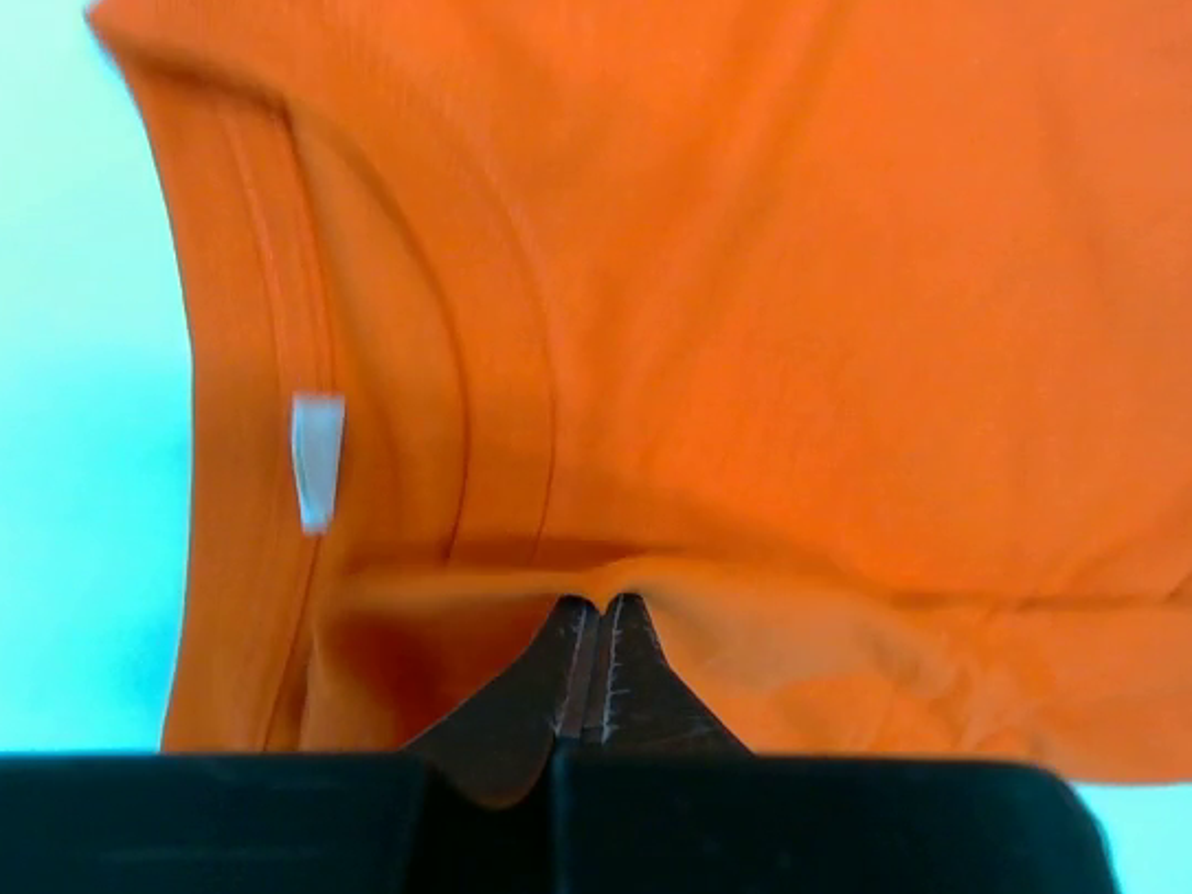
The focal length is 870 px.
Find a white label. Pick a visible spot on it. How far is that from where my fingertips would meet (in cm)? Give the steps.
Where the fingertips would meet: at (604, 610), depth ≈ 14.9 cm
White label: at (317, 462), depth ≈ 19.5 cm
Ahead = object depth − fingertip depth = 19.5 − 14.9 = 4.6 cm
Right of the fingertips ≈ -6.7 cm
Down from the fingertips ≈ -2.8 cm
Straight-line distance = √(ahead² + right² + down²) = √(4.6² + (-6.7)² + (-2.8)²) = 8.6 cm
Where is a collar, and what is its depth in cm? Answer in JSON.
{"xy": [477, 418], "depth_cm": 20.5}
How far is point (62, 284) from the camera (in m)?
0.173
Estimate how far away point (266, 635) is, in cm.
20.3
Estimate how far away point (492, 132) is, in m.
0.185
